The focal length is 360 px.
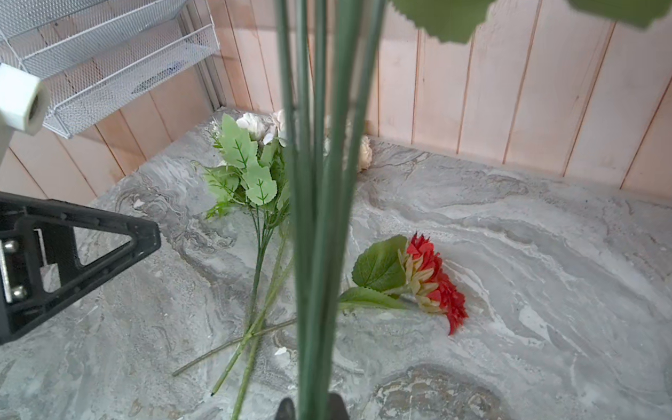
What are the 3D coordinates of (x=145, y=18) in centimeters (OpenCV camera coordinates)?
(-33.2, -31.0, 59.4)

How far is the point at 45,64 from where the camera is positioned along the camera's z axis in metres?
0.50

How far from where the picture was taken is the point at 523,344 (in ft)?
1.16

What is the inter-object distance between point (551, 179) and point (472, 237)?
0.519 feet

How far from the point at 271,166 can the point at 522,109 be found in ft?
1.16

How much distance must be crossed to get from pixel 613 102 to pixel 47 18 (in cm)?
77.9

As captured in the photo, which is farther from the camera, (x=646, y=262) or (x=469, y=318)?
(x=646, y=262)

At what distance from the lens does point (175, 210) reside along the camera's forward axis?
56.5 centimetres

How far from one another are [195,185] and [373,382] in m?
0.43

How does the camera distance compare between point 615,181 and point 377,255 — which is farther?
point 615,181

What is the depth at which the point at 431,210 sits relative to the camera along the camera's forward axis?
490mm

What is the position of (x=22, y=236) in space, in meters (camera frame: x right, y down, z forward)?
(-0.156, 0.012, 0.165)

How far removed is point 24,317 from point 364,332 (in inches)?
11.41

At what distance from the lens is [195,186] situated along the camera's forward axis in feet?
1.98

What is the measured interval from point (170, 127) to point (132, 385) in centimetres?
56.3

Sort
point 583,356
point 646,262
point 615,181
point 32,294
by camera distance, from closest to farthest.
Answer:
point 32,294
point 583,356
point 646,262
point 615,181

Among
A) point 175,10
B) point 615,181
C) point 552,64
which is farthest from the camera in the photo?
point 175,10

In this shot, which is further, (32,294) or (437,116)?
(437,116)

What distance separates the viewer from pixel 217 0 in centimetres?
68.5

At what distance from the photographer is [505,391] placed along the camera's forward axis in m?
0.33

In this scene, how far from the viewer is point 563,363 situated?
0.34m

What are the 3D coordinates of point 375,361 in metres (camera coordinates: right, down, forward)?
(0.036, 0.140, 0.355)

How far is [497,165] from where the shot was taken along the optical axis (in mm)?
553
